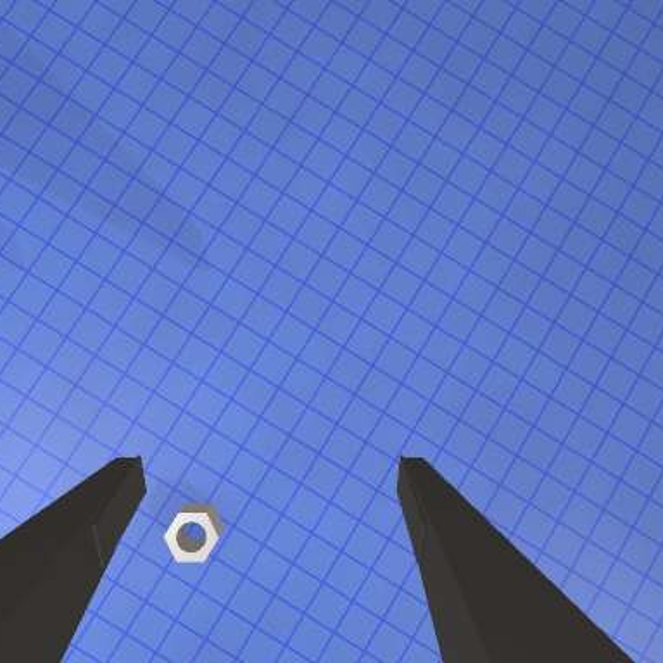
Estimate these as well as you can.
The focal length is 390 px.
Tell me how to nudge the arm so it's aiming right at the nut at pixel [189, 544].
4.1 cm to the left and 6.8 cm down.
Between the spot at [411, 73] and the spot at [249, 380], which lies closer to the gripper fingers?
The spot at [249, 380].
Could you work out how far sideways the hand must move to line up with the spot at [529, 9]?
11.6 cm to the right.
